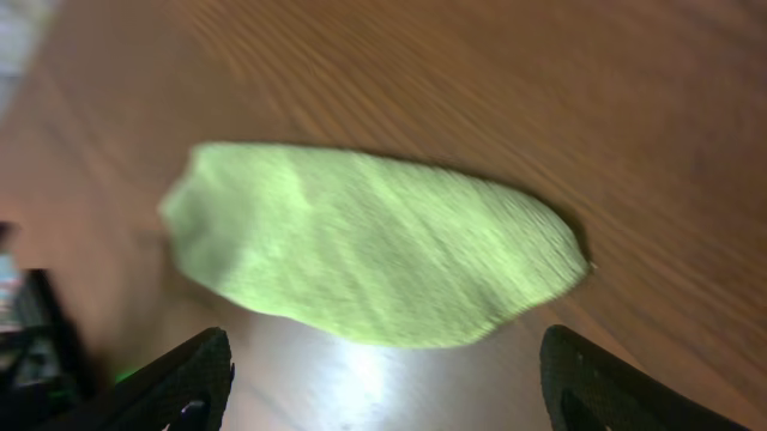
**Width across the cloth at 396,252, please.**
The cloth at 396,252 is roughly 5.5 inches across.

**Report the depth value at the cloth at 396,252.**
Relative to the camera, the cloth at 396,252 sits at a depth of 11.1 inches.

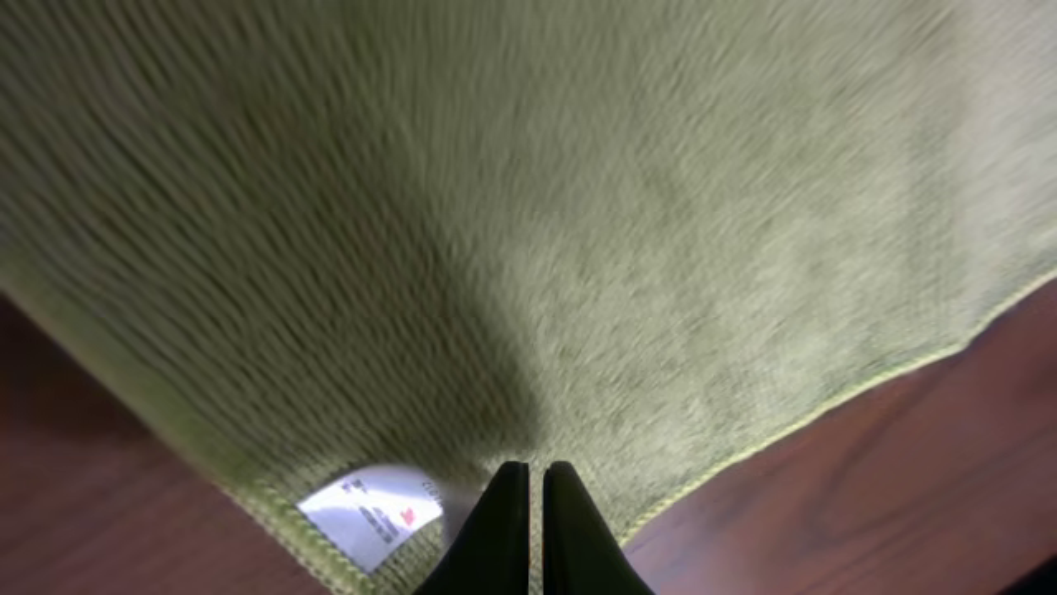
**Width across the small white tag at 369,511, please.**
The small white tag at 369,511 is roughly 0.9 inches across.

**Report the depth value at the small white tag at 369,511.**
Relative to the camera, the small white tag at 369,511 sits at a depth of 4.1 inches.

